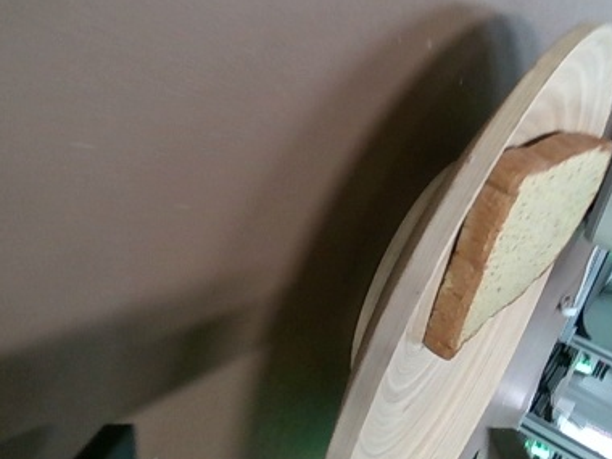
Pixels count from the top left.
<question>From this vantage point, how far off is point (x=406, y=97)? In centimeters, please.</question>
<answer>I'd say 22.1 cm.</answer>
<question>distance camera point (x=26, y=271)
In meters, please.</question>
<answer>Close to 0.119 m.</answer>
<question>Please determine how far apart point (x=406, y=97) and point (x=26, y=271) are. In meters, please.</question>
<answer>About 0.145 m, straight-line.</answer>
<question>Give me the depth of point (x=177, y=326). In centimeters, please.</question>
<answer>That's 16.5 cm.</answer>
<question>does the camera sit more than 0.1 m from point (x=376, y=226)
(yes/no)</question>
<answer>yes</answer>
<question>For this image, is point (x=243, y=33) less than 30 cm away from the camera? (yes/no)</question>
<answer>yes</answer>
